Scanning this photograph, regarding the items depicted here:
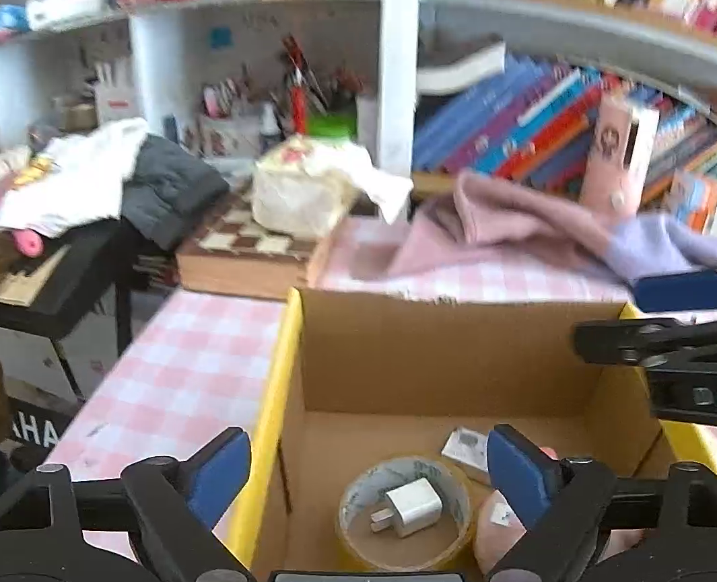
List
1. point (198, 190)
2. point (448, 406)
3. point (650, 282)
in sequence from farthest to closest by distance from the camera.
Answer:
point (198, 190) → point (448, 406) → point (650, 282)

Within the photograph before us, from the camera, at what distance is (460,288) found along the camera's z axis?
1.790 feet

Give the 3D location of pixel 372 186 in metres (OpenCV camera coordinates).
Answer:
(0.013, -0.101, 0.478)

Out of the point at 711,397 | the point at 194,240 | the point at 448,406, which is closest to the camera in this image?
the point at 711,397

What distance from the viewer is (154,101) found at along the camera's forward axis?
29.56 inches

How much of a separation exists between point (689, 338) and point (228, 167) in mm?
762

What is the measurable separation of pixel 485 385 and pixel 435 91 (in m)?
0.417

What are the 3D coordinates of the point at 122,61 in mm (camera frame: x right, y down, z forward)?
(-416, -408, 749)

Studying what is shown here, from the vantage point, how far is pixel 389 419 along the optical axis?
1.266 ft

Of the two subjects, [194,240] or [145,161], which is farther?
[145,161]

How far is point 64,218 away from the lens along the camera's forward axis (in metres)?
0.569

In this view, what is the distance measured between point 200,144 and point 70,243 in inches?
13.48

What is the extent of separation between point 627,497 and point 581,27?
2.737 ft

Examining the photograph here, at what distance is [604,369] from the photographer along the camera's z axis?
13.47 inches

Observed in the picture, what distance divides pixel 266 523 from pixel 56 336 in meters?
0.414

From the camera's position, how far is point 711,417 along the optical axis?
11.4 cm

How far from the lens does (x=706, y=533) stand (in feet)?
0.190

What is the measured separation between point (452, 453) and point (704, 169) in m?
0.607

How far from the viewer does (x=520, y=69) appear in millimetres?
620

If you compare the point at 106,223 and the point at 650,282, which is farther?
the point at 106,223

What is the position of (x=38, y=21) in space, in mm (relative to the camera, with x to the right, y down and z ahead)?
(-570, -487, 665)

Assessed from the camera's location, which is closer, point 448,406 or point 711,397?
point 711,397

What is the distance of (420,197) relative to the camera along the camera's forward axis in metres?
0.680
